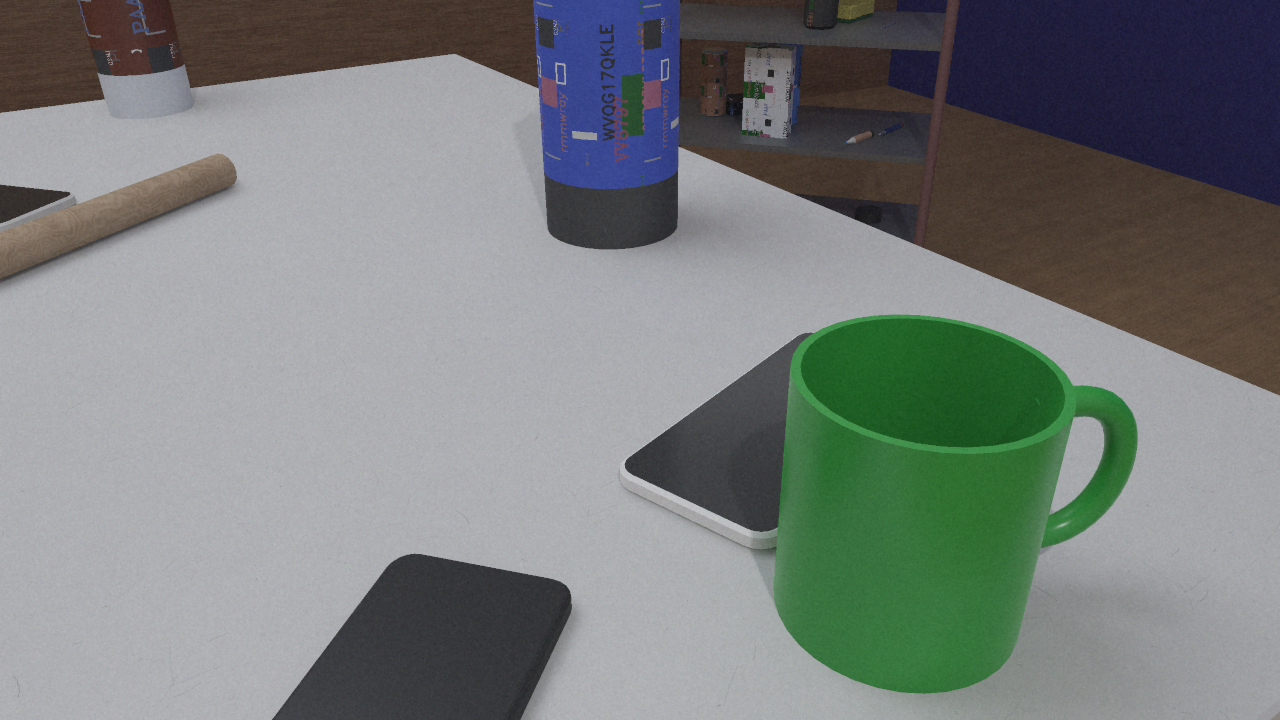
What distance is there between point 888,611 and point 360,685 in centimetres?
15.9

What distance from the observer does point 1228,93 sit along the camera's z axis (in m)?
2.720

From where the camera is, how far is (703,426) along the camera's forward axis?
407 millimetres

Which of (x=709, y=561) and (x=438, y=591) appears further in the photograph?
(x=709, y=561)

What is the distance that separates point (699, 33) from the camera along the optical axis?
1744 mm

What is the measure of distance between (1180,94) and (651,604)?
312.4 centimetres

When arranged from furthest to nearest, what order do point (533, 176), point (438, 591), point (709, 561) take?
point (533, 176) → point (709, 561) → point (438, 591)

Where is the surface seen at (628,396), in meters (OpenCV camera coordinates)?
(-0.005, 0.017, 0.446)

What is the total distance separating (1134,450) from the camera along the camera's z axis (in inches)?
12.08

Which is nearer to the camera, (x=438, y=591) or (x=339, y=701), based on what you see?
(x=339, y=701)

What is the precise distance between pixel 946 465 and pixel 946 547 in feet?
0.091

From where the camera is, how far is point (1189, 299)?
84.57 inches

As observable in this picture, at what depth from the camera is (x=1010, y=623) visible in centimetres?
28.9

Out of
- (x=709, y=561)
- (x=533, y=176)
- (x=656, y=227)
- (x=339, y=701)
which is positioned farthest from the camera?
(x=533, y=176)

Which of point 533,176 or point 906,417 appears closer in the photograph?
point 906,417

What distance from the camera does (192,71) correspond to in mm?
2756

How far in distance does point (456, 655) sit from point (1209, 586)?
25.9cm

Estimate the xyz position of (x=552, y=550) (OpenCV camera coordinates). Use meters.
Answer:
(-0.032, 0.070, 0.351)

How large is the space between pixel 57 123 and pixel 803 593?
882 mm

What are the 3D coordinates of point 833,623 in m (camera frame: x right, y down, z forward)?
(0.059, 0.081, 0.291)

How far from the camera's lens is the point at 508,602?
316mm

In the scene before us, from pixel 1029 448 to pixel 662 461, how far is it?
6.49 inches

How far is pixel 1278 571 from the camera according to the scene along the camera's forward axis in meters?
0.337
